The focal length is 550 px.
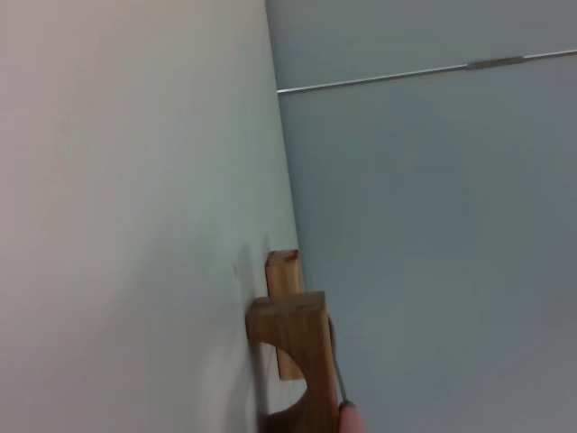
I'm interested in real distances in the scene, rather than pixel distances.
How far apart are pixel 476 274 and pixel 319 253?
0.142m

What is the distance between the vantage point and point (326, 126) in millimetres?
494

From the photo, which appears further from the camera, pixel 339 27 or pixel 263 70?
pixel 339 27

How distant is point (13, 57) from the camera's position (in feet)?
0.233

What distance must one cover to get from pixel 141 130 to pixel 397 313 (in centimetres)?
44.2

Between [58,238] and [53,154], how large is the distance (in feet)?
0.039

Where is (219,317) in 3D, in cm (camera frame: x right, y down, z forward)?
(-1.9, 3.0, 16.4)

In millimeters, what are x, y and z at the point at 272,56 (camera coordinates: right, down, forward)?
(-9, -144, 488)

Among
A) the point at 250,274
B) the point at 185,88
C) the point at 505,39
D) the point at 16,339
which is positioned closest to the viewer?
the point at 16,339

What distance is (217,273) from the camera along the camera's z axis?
16.9 centimetres

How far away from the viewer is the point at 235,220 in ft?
0.689

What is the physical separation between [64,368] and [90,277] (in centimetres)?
1.5

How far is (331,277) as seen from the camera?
0.520 m

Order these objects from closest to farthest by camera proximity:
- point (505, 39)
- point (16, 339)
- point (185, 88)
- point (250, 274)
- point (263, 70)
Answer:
point (16, 339) → point (185, 88) → point (250, 274) → point (263, 70) → point (505, 39)

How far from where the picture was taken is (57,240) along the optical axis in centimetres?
7.6

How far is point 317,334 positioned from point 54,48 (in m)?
0.137

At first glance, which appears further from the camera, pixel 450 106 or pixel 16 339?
pixel 450 106

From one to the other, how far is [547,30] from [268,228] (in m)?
0.311

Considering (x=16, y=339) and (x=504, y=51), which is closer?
(x=16, y=339)

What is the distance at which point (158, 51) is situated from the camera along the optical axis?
0.135 m

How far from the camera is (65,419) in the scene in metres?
0.072

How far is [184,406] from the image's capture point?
0.122 m

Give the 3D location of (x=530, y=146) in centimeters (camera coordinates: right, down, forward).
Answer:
(21.1, -6.2, 47.3)
